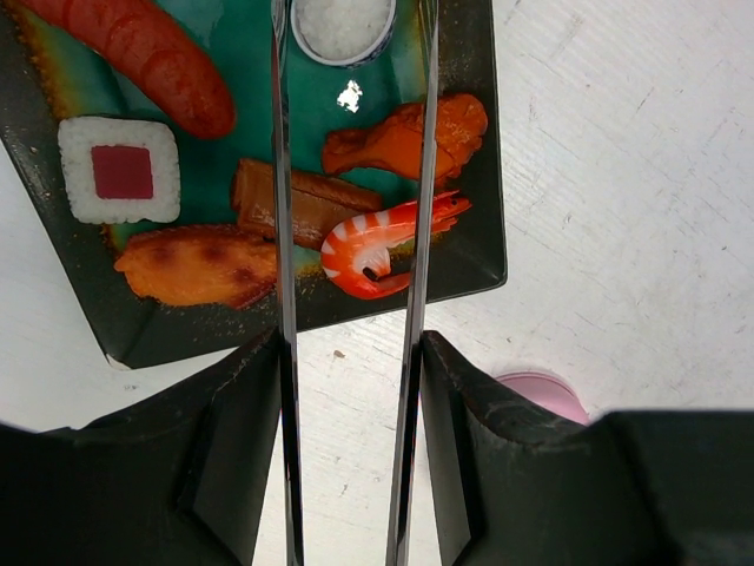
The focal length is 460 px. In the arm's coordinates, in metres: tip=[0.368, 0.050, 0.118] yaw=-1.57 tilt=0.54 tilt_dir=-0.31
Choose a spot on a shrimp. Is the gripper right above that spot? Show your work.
Shrimp: pixel (383, 245)
Spot straight below the gripper: (329, 267)
Offset right in the picture ≈ 0.025 m
Offset up in the picture ≈ 0.010 m
Picture right, in the arm's axes = (cos(yaw), sin(yaw)) = (cos(-1.57), sin(-1.57)) = (0.001, -1.000)
Picture up, in the arm's axes = (-sin(yaw), cos(yaw)) = (1.000, 0.001)
Move = offset right × picture right + offset up × picture up = 0.025 × (0.001, -1.000) + 0.010 × (1.000, 0.001) = (0.010, -0.025) m
Target = tip + move = (0.368, 0.050) + (0.010, -0.025) = (0.378, 0.025) m
Distance to move = √(0.010² + (-0.025)²) = 0.027 m
Lined up (within 0.02 m)? 0.027 ≥ 0.02, so no
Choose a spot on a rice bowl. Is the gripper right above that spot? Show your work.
Rice bowl: pixel (343, 26)
Spot straight below the gripper: (329, 267)
Offset right in the picture ≈ 0.010 m
Offset up in the picture ≈ 0.103 m
Picture right, in the arm's axes = (cos(yaw), sin(yaw)) = (cos(-1.57), sin(-1.57)) = (0.001, -1.000)
Picture up, in the arm's axes = (-sin(yaw), cos(yaw)) = (1.000, 0.001)
Move = offset right × picture right + offset up × picture up = 0.010 × (0.001, -1.000) + 0.103 × (1.000, 0.001) = (0.103, -0.010) m
Target = tip + move = (0.368, 0.050) + (0.103, -0.010) = (0.471, 0.040) m
Distance to move = √(0.103² + (-0.010)²) = 0.103 m
Lined up (within 0.02 m)? 0.103 ≥ 0.02, so no
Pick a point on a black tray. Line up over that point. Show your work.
Black tray: pixel (481, 177)
Spot straight below the gripper: (329, 267)
Offset right in the picture ≈ 0.073 m
Offset up in the picture ≈ 0.039 m
Picture right, in the arm's axes = (cos(yaw), sin(yaw)) = (cos(-1.57), sin(-1.57)) = (0.001, -1.000)
Picture up, in the arm's axes = (-sin(yaw), cos(yaw)) = (1.000, 0.001)
Move = offset right × picture right + offset up × picture up = 0.073 × (0.001, -1.000) + 0.039 × (1.000, 0.001) = (0.039, -0.073) m
Target = tip + move = (0.368, 0.050) + (0.039, -0.073) = (0.407, -0.023) m
Distance to move = √(0.039² + (-0.073)²) = 0.083 m
Already lined up (within 0.02 m)? 0.083 ≥ 0.02, so no
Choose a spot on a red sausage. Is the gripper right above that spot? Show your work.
Red sausage: pixel (141, 53)
Spot straight below the gripper: (329, 267)
Offset right in the picture ≈ -0.068 m
Offset up in the picture ≈ 0.089 m
Picture right, in the arm's axes = (cos(yaw), sin(yaw)) = (cos(-1.57), sin(-1.57)) = (0.001, -1.000)
Picture up, in the arm's axes = (-sin(yaw), cos(yaw)) = (1.000, 0.001)
Move = offset right × picture right + offset up × picture up = -0.068 × (0.001, -1.000) + 0.089 × (1.000, 0.001) = (0.089, 0.068) m
Target = tip + move = (0.368, 0.050) + (0.089, 0.068) = (0.457, 0.118) m
Distance to move = √(0.089² + 0.068²) = 0.112 m
Lined up (within 0.02 m)? 0.112 ≥ 0.02, so no
